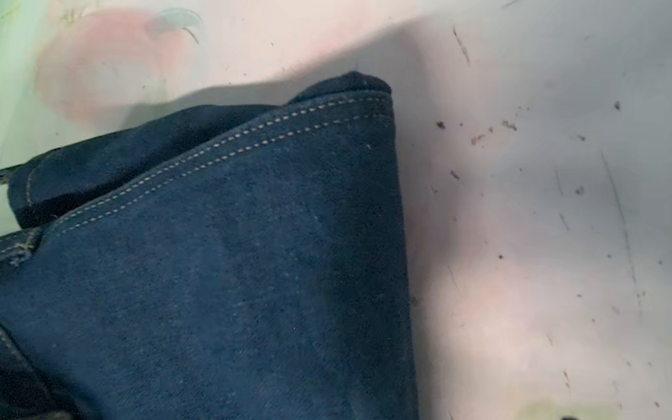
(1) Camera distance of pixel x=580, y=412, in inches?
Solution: Its depth is about 5.5 in.
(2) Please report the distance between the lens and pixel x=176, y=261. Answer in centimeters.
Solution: Somewhere near 16.6 cm.
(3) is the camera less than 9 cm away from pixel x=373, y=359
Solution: no
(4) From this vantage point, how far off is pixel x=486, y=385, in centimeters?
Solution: Roughly 15.6 cm.
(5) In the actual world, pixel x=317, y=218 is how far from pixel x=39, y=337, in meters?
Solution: Just about 0.141 m.
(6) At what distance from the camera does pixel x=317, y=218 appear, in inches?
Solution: Roughly 5.7 in.
